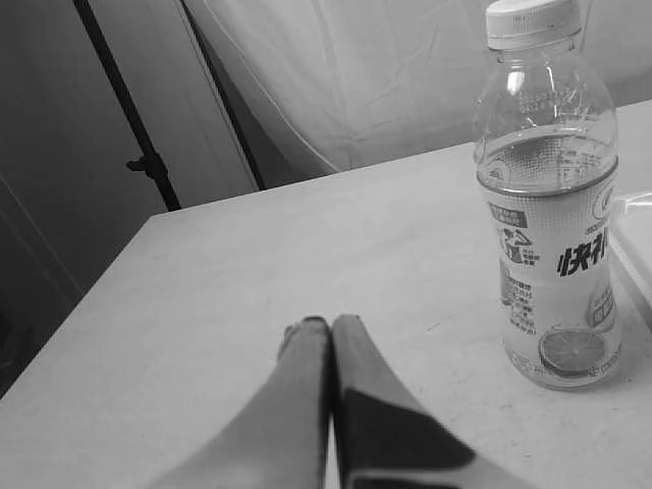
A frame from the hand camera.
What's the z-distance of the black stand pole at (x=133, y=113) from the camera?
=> The depth is 84.6 cm.
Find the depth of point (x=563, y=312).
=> It's about 29.5 cm away.
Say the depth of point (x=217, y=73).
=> Depth: 88.4 cm.
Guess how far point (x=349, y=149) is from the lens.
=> Around 84.9 cm.
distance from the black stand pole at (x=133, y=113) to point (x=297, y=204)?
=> roughly 36.0 cm
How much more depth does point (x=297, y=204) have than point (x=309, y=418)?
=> 61.2 cm, approximately.
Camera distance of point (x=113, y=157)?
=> 117.3 cm from the camera.
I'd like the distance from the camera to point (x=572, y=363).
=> 30.9 cm from the camera.
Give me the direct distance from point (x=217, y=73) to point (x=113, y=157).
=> The distance is about 43.2 cm.
